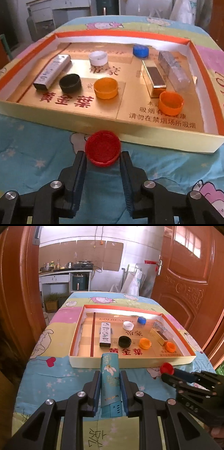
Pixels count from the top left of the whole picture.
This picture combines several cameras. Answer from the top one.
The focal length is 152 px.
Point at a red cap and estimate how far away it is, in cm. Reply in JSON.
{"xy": [103, 149], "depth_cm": 12.8}
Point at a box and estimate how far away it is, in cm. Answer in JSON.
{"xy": [208, 144], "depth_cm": 11.2}
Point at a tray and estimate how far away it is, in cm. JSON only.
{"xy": [181, 142], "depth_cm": 12.1}
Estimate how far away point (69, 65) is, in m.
0.241
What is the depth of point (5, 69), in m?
0.273
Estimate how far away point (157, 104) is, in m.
0.172
